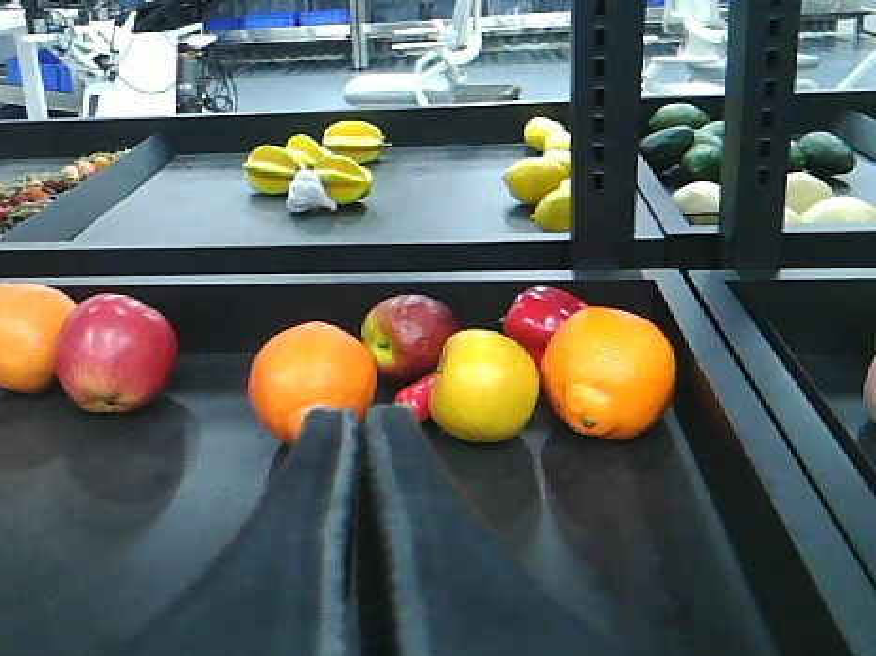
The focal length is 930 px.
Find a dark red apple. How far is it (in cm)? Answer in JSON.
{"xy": [116, 362], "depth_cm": 72.9}
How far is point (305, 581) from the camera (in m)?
0.077
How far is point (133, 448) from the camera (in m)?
0.710
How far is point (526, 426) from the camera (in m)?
0.705
